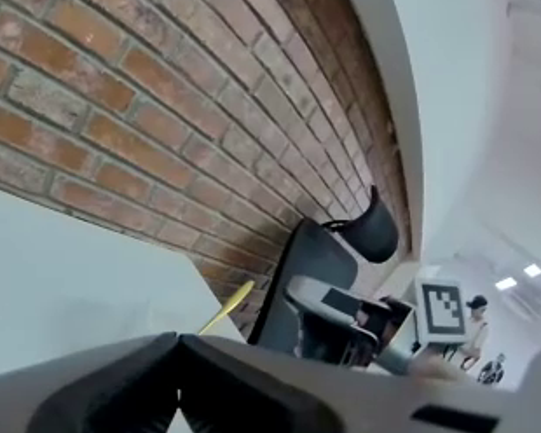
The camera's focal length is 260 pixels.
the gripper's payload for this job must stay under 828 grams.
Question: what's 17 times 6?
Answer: 102

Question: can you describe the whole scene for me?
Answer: it's a tilted wide-angle view of a room with a brick wall on the left and white walls and bright ceiling lights on the right. black gripper fingers at the bottom are by a thin yellow object near a white surface, with a dark seat behind it. on the right there's another device with a black and white square marker, and a person in a dark cap is in the background.

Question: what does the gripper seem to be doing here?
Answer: handling a thin yellow utensil

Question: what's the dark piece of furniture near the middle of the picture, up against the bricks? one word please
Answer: chair

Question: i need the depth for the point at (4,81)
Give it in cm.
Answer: 20.2 centimetres or so.

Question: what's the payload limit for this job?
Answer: under 828 grams

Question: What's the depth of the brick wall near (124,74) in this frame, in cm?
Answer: Somewhere near 32.0 centimetres.

